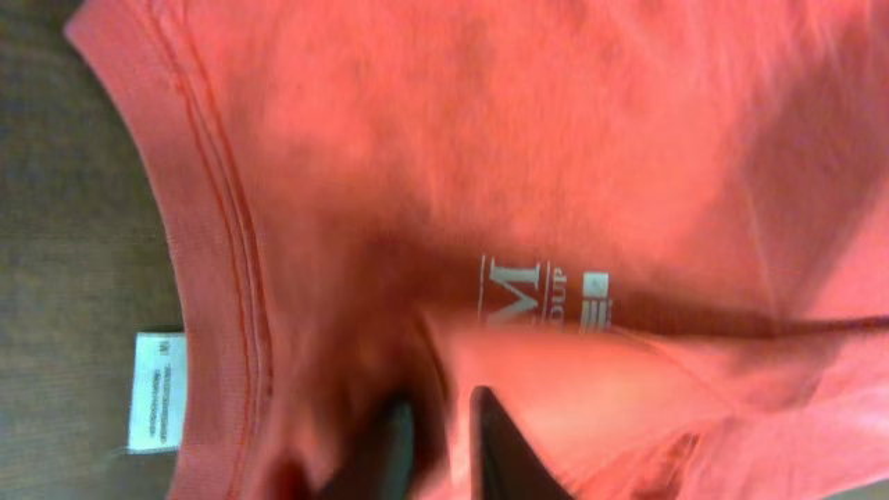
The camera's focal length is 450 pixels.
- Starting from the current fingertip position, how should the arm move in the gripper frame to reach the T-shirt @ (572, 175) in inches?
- Approximately 1.9 in right, 0.9 in up and 3.7 in forward.
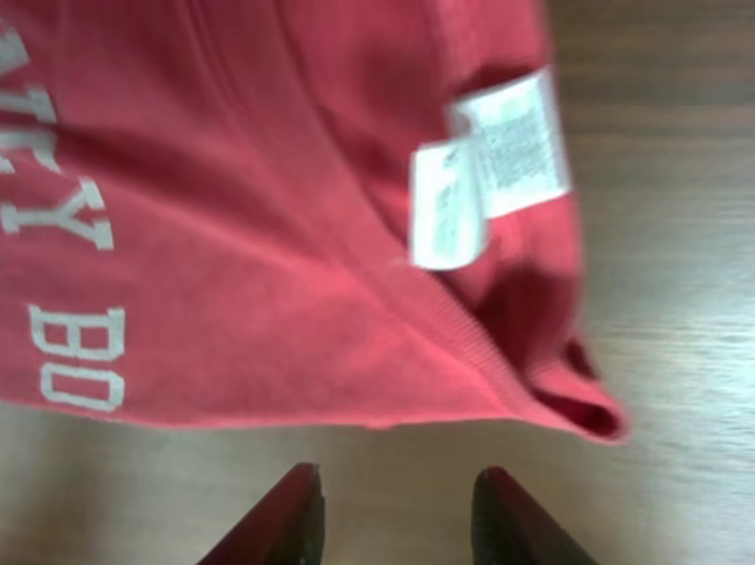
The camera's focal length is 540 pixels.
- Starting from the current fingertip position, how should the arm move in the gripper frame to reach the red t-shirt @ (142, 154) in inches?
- Approximately 3.5 in left, 1.5 in up and 4.7 in forward.
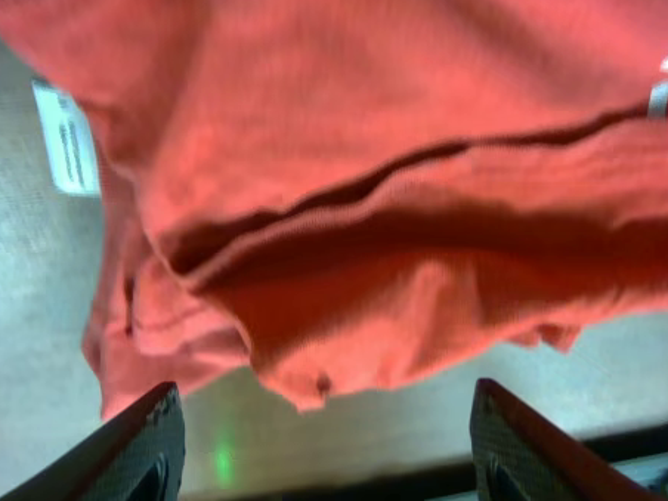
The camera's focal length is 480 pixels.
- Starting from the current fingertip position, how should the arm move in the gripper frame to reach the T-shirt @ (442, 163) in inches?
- Approximately 1.3 in right, 1.2 in up and 2.4 in forward.
